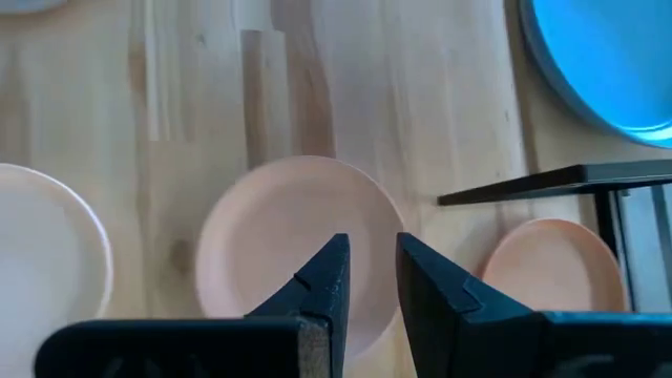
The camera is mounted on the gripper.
<question>Is the pale pink plate seen at (551,267) right of the gripper or left of it?
A) right
B) left</question>
<answer>A</answer>
<question>Determine the axial distance between the fingertips and the pale pink plate seen at (551,267).
A) 403 millimetres
B) 241 millimetres</question>
<answer>B</answer>
